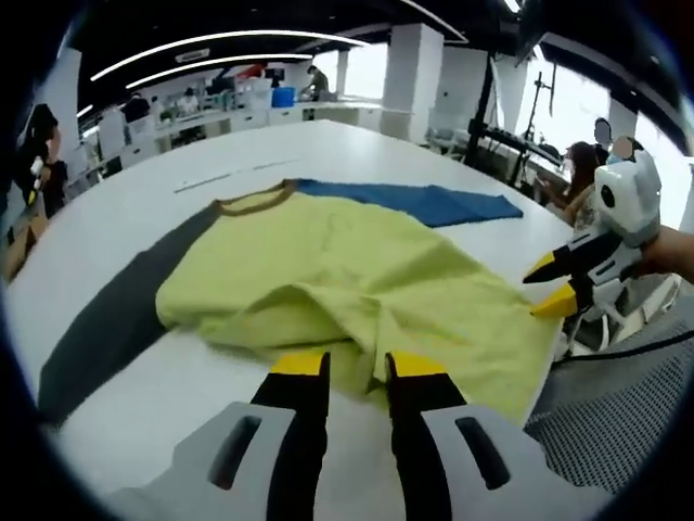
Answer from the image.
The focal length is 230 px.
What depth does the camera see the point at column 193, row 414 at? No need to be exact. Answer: 10 cm
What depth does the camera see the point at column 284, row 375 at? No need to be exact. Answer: 9 cm
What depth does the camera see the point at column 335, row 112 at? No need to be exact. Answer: 265 cm
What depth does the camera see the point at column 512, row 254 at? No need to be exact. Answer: 27 cm
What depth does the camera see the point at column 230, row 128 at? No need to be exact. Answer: 174 cm
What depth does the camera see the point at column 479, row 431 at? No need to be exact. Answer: 5 cm
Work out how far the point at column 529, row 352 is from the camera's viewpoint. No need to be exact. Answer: 16 cm
